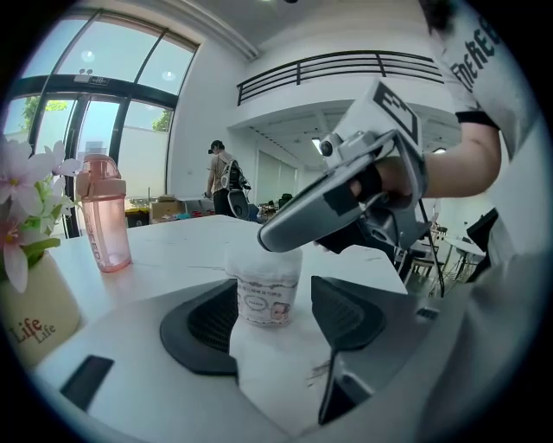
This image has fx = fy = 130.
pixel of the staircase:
No staircase in view.
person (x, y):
x=224, y=177
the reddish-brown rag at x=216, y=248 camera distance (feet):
Not visible.
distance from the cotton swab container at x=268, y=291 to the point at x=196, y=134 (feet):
9.7
